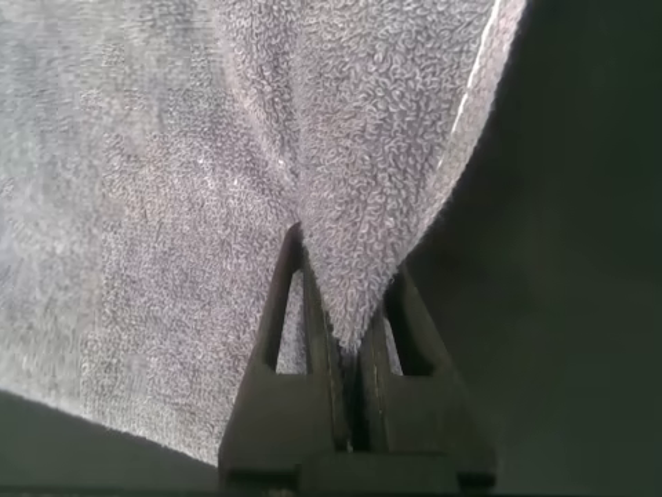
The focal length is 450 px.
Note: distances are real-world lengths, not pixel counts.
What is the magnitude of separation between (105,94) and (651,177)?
0.205 meters

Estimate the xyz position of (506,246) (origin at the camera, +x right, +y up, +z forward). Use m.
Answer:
(0.066, 0.001, 0.173)

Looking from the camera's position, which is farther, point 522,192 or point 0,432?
point 0,432

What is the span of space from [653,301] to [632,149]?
2.27 inches

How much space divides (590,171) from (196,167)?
0.474 ft

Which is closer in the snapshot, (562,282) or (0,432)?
(562,282)

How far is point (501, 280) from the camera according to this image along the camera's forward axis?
0.575ft

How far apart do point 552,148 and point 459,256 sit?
5.0 cm

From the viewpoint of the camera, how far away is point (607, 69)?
16.1cm

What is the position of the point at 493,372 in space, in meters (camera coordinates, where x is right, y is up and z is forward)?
(0.064, -0.049, 0.181)

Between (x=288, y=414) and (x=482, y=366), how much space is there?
0.120 m

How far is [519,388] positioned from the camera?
182mm

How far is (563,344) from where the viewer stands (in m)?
0.179

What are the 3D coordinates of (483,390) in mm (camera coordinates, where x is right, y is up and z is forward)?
(61, -57, 183)

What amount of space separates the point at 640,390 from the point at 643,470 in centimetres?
3.5

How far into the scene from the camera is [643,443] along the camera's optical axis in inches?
7.31

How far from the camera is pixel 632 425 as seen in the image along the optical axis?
0.184m

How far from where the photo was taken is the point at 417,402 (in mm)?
86

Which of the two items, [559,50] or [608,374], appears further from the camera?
[608,374]

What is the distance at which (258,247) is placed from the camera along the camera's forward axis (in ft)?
0.541

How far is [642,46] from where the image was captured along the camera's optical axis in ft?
0.524
